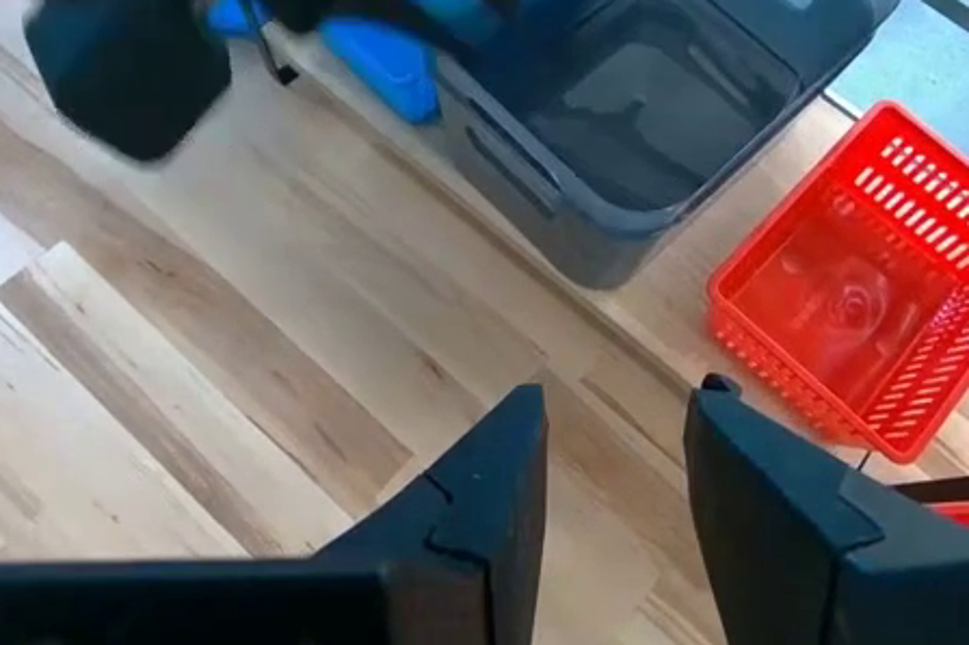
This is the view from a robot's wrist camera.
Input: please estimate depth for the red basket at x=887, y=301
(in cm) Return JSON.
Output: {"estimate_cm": 39.3}
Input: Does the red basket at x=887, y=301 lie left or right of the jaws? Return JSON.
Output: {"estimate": "right"}
